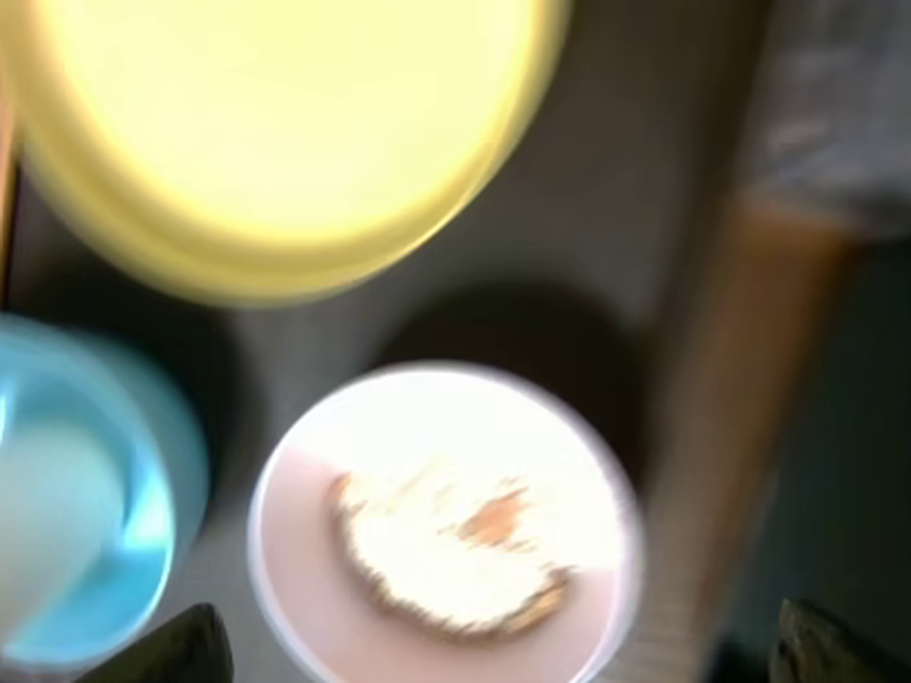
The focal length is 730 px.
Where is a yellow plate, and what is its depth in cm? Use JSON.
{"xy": [266, 135], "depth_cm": 24.3}
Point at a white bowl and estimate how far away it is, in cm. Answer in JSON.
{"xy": [427, 405], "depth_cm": 24.8}
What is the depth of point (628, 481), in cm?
25.7
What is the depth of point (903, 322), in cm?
23.0
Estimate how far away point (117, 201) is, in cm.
24.8
